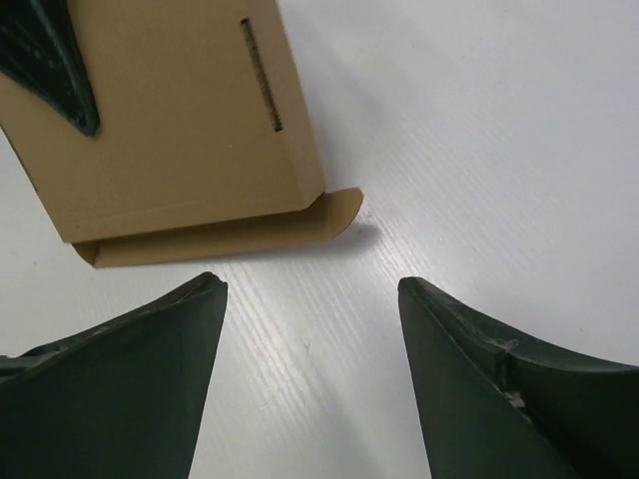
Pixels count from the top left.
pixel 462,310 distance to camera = 10 cm
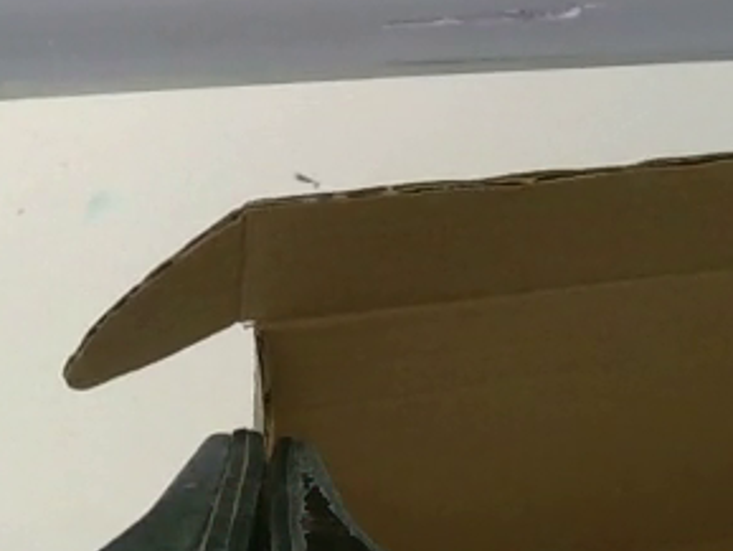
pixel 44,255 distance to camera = 37 cm
